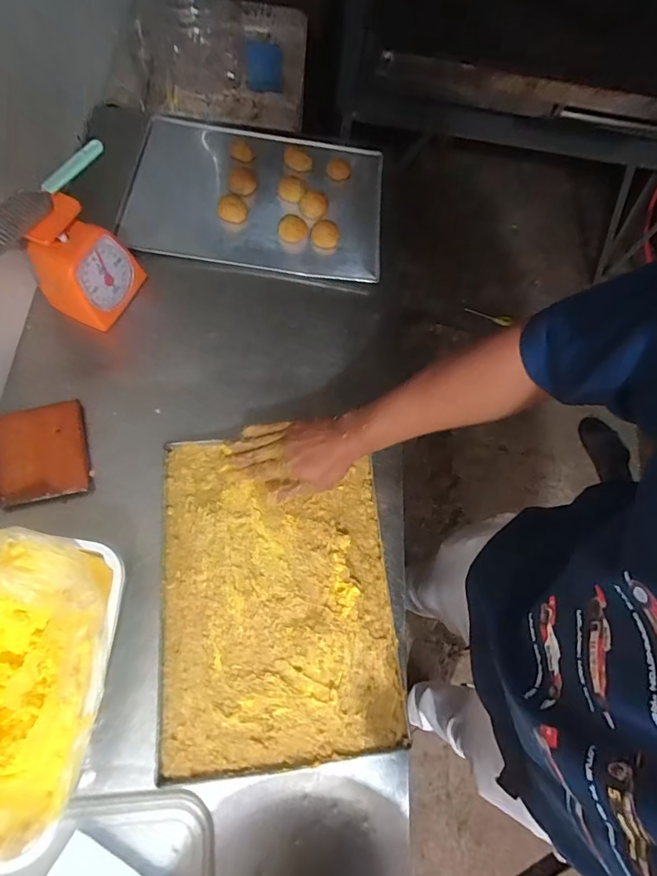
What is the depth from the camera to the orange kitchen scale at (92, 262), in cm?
64.9
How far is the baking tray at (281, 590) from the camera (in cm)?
57.2
